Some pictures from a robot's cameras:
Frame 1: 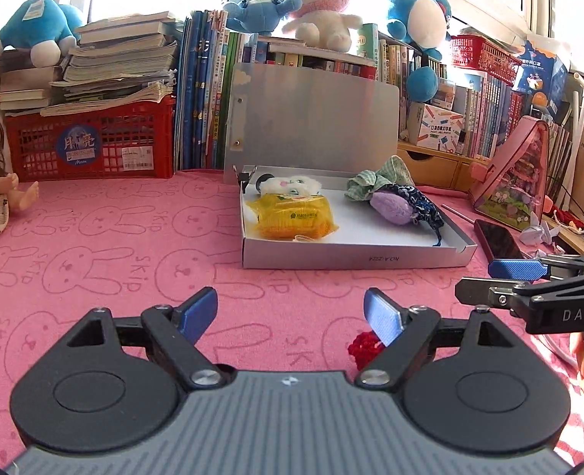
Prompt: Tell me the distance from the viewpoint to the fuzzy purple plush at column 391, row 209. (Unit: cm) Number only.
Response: 37.9

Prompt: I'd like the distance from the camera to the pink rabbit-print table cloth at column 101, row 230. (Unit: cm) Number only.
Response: 29.8

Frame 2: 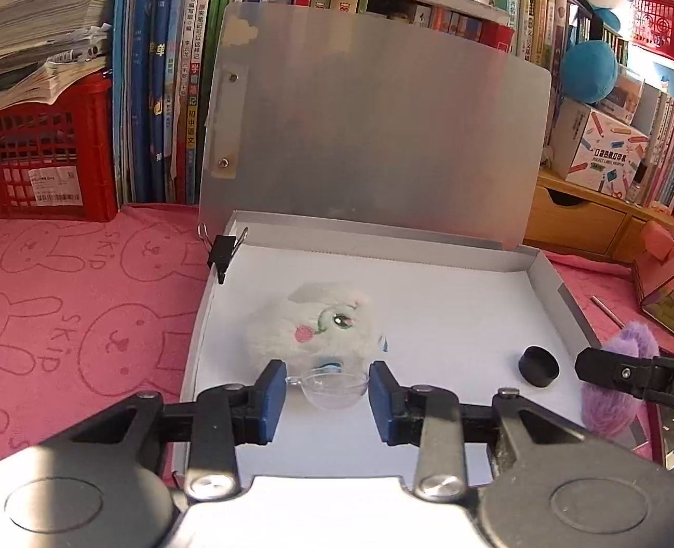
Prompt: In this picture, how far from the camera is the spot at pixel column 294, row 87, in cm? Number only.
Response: 30.7

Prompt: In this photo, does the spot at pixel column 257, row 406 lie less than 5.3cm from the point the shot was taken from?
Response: no

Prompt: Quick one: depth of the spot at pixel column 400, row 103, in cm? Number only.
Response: 32.5

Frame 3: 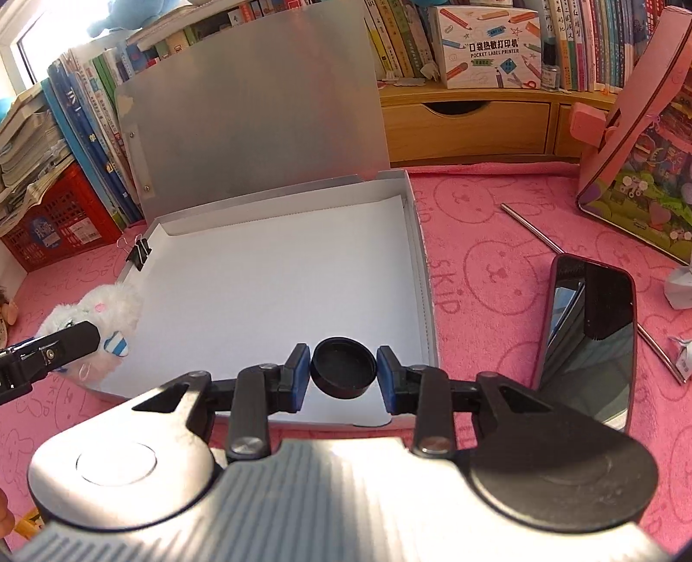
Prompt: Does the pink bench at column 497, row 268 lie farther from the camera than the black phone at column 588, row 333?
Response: yes

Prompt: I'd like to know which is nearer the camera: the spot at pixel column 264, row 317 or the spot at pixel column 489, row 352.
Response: spot at pixel column 489, row 352

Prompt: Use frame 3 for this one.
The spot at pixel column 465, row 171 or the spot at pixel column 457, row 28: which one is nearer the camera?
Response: spot at pixel column 457, row 28

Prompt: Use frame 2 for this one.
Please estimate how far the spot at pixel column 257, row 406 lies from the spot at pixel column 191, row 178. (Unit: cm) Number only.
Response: 30.4

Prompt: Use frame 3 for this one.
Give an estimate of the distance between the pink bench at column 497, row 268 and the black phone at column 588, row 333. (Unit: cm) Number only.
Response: 9.5

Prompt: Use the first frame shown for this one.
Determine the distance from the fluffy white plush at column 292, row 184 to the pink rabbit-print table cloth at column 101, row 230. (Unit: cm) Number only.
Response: 26.1

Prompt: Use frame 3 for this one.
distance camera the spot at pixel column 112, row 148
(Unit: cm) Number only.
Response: 32.9

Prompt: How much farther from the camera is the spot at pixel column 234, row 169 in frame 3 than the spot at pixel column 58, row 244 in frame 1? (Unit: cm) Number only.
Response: 8.3

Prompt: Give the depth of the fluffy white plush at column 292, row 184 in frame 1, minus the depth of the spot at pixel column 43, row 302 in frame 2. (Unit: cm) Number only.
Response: 15.0

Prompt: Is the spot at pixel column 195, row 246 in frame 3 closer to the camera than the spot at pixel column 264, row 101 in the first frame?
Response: yes

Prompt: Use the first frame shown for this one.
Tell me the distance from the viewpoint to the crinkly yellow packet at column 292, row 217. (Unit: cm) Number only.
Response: 31.4

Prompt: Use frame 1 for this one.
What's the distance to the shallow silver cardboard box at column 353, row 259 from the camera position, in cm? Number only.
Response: 29.6

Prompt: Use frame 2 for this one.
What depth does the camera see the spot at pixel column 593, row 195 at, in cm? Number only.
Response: 40.0

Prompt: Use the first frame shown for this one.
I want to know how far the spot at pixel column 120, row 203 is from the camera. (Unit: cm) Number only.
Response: 36.4

